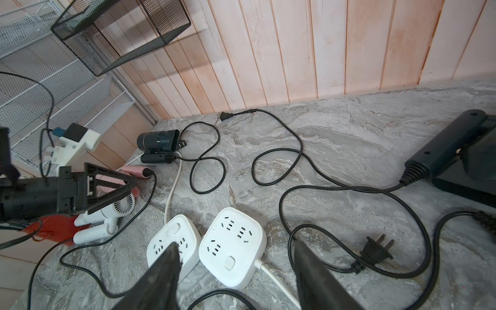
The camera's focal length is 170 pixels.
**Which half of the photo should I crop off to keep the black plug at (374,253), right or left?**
left

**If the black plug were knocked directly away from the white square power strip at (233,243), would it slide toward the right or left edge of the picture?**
right

